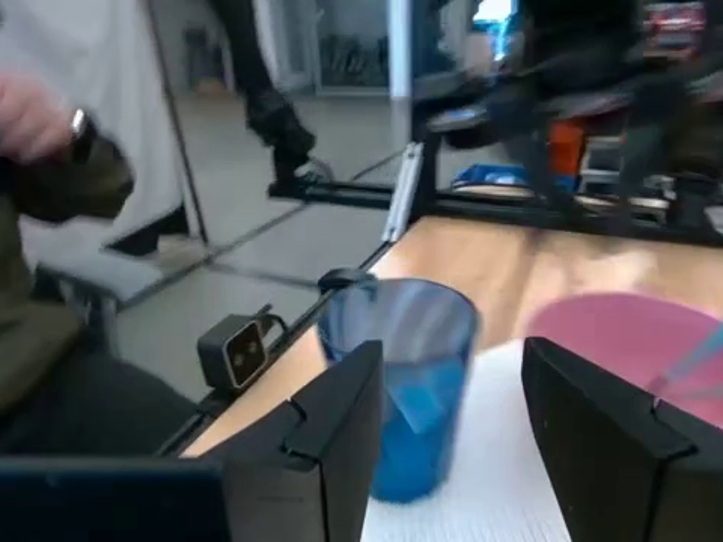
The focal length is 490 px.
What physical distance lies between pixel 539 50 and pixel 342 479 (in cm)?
23.3

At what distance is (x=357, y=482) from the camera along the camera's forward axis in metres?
0.078

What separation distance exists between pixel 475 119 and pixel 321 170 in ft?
2.021

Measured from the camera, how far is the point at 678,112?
0.206 meters

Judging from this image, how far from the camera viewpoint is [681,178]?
58.7cm

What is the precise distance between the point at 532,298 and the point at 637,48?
12.44 inches

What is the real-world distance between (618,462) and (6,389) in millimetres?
770

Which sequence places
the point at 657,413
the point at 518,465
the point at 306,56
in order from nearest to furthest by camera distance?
1. the point at 657,413
2. the point at 518,465
3. the point at 306,56

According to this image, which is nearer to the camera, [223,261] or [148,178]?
[148,178]

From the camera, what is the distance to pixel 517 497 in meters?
0.284

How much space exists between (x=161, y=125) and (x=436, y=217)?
212.1 centimetres

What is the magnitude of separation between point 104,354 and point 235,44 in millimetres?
511

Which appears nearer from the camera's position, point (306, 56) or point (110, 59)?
point (110, 59)

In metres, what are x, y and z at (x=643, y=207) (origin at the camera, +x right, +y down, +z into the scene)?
(0.395, -0.090, 0.649)

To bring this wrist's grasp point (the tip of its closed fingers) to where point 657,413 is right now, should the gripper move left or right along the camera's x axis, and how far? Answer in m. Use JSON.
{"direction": "right", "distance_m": 0.022}

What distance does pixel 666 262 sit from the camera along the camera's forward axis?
55.3 cm

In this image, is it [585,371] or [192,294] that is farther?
[192,294]

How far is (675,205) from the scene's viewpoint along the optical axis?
1.962ft

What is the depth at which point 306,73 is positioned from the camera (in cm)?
525.8

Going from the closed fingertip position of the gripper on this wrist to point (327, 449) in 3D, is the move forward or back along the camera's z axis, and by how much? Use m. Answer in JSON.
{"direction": "back", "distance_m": 0.047}

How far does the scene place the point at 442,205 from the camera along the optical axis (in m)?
0.728

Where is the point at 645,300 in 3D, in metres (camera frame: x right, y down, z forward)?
(0.211, 0.022, 0.344)

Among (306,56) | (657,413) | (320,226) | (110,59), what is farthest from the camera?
(306,56)

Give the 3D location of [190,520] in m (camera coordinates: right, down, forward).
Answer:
(-0.013, 0.019, 0.037)

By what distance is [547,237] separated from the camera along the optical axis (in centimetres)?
64.2

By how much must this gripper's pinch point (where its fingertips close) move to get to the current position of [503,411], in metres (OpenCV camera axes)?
(0.085, 0.084, 0.242)

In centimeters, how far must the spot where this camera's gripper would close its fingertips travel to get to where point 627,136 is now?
17.7
